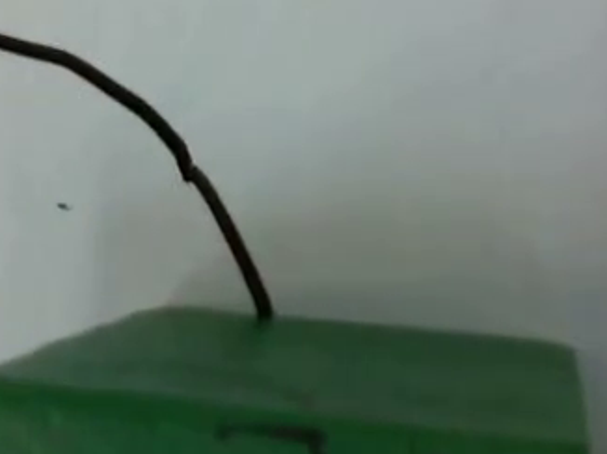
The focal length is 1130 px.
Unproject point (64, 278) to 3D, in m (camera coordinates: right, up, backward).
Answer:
(-0.030, -0.006, -0.142)

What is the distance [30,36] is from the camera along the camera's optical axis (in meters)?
0.14

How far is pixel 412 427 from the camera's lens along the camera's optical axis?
8.7 cm

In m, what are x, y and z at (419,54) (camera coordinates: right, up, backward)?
(0.013, 0.019, -0.132)

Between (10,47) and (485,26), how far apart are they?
0.06 metres

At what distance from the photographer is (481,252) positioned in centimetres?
13.1

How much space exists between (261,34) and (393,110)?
18mm

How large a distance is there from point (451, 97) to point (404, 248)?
0.02m

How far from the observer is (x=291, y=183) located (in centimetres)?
13.6

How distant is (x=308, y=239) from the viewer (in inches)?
5.33

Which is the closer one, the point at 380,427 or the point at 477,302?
the point at 380,427

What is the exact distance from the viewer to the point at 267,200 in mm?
136

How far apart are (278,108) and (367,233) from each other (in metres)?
0.02

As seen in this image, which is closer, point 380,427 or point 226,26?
point 380,427

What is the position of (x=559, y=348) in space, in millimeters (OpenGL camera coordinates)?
(28, -14, -128)

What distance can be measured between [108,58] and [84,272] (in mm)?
27

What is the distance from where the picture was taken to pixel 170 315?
13.2cm

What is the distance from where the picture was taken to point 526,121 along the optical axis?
0.13 m

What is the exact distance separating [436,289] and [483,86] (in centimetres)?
2.3

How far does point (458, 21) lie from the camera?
131 millimetres
